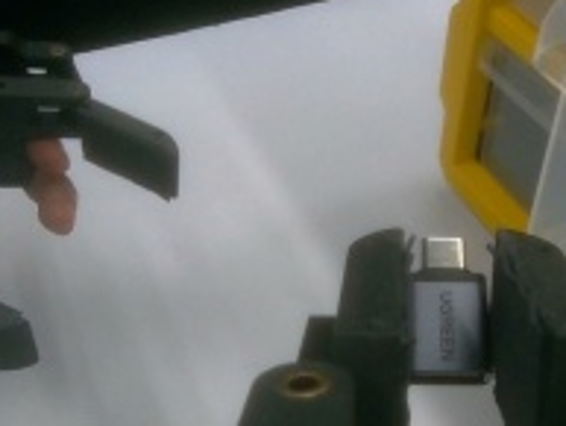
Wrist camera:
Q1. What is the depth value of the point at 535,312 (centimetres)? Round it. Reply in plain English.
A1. Measured from the camera, the point at 535,312 is 7 centimetres away.

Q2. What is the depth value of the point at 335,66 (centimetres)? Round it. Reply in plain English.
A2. Measured from the camera, the point at 335,66 is 47 centimetres away.

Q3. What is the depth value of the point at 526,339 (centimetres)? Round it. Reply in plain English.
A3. Measured from the camera, the point at 526,339 is 7 centimetres away.

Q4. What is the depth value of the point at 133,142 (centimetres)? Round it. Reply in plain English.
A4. Measured from the camera, the point at 133,142 is 24 centimetres away.

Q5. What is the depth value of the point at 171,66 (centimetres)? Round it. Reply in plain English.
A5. Measured from the camera, the point at 171,66 is 48 centimetres away.

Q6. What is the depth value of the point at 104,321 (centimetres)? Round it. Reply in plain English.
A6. Measured from the camera, the point at 104,321 is 33 centimetres away.

